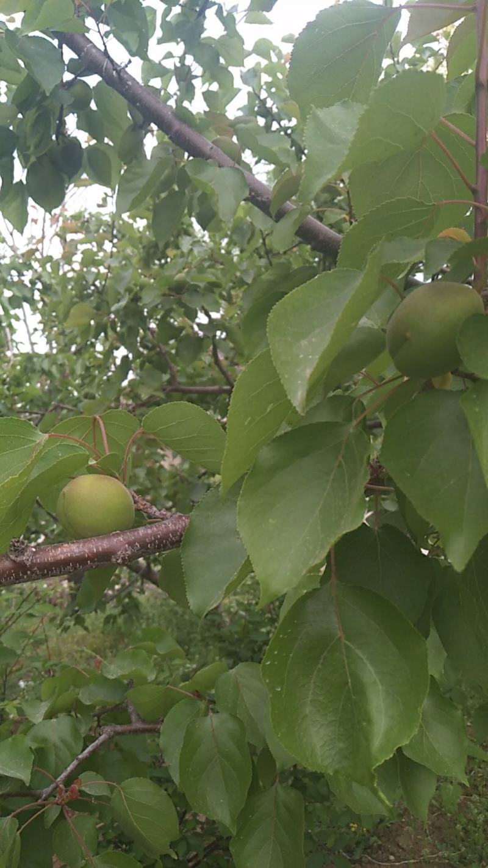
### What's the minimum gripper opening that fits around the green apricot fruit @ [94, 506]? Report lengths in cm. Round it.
The span of the green apricot fruit @ [94, 506] from edge to edge is 3 centimeters.

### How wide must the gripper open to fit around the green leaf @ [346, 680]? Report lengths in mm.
The span of the green leaf @ [346, 680] from edge to edge is 66 millimeters.

